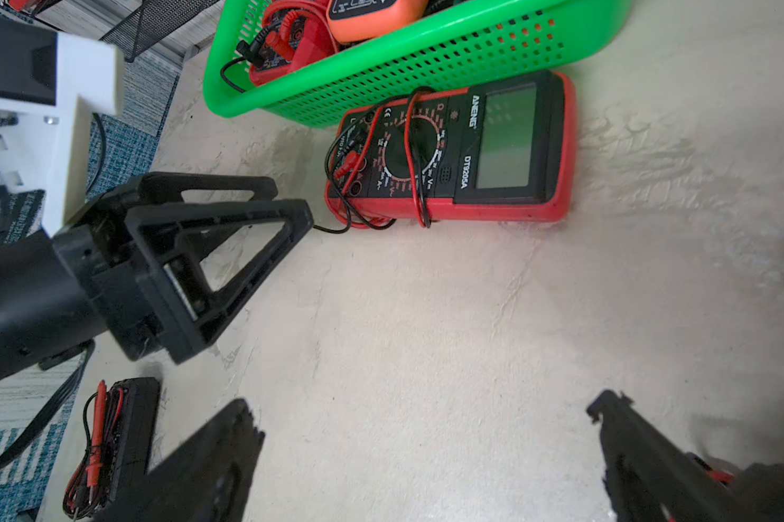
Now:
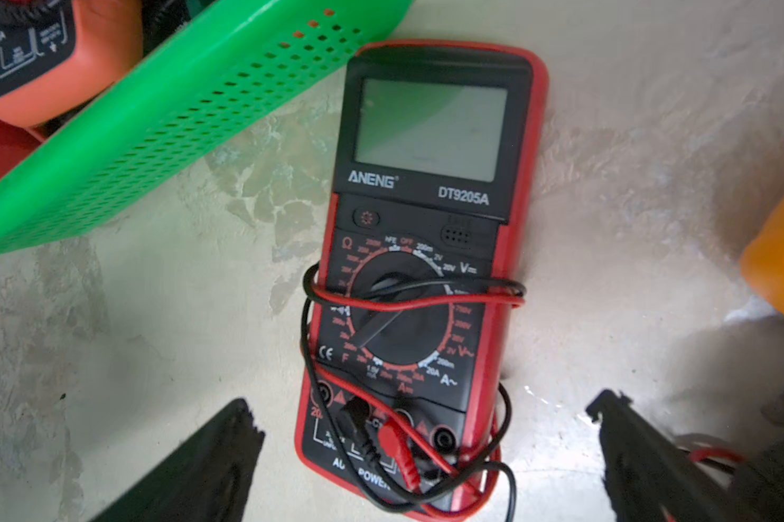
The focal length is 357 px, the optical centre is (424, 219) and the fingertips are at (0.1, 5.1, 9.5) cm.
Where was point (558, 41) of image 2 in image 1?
[718, 100]
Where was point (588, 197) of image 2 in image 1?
[699, 225]
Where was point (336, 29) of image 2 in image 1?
[548, 37]
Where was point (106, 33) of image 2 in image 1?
[411, 1]
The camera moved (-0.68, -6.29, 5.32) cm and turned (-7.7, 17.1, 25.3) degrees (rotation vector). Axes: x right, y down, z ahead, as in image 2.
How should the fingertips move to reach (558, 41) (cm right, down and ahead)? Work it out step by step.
Same point in image 1: (718, 100)
Lens distortion: small
Without the rotation = (718, 100) rotated by (7.7, -17.1, -25.3) degrees = (510, -17)
Parallax in y = -17 − 41 = -58 px
Pixels from centre = -17 − 219 = -236 px
Depth = (focal length × move down − pixels from centre × move ahead) ÷ parallax = (357 × (-6.29) − (-236) × 5.32) ÷ (-58) = (-2245.53 − (-1255.52)) ÷ (-58) = -990.01 ÷ (-58) = 17.1 cm
Right of the camera ≈ 6.4 cm
Down from the camera ≈ -7.9 cm
From the fingertips = (right, down, depth) − fingertips = (6.4, -7.9, 17.1) − (0.1, 5.1, 9.5) = (6.3, -13.0, 7.6) cm
Between the fingers? no
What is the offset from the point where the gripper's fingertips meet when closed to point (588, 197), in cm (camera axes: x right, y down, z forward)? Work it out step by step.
Same point in image 1: (699, 225)
Lens distortion: small
Without the rotation = (699, 225) rotated by (7.7, -17.1, -25.3) degrees = (535, 99)
Parallax in y = 99 − 197 = -98 px
Pixels from centre = 99 − 219 = -120 px
Depth = (focal length × move down − pixels from centre × move ahead) ÷ parallax = (357 × (-6.29) − (-120) × 5.32) ÷ (-98) = (-2245.53 − (-638.4)) ÷ (-98) = -1607.13 ÷ (-98) = 16.4 cm
Right of the camera = (x − centre x) × depth ÷ focal length = (588 − 424) × 16.4 ÷ 357 = 7.5 cm
Down from the camera = (y − centre y) × depth ÷ focal length = (197 − 219) × 16.4 ÷ 357 = -1.0 cm
From the fingertips = (right, down, depth) − fingertips = (7.5, -1.0, 16.4) − (0.1, 5.1, 9.5) = (7.4, -6.1, 6.9) cm
Between the fingers? no
